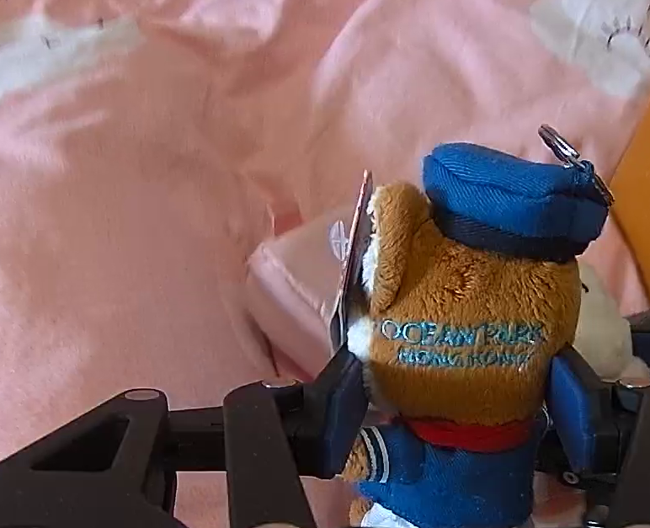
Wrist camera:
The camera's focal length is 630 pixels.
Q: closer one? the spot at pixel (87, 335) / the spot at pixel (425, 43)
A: the spot at pixel (87, 335)
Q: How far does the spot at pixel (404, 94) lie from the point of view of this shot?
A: 40.6cm
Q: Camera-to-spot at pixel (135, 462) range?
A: 8.2cm
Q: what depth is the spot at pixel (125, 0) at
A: 44.5cm
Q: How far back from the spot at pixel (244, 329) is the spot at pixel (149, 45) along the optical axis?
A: 8.1cm
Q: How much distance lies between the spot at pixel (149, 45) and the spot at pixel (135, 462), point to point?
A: 35.0cm
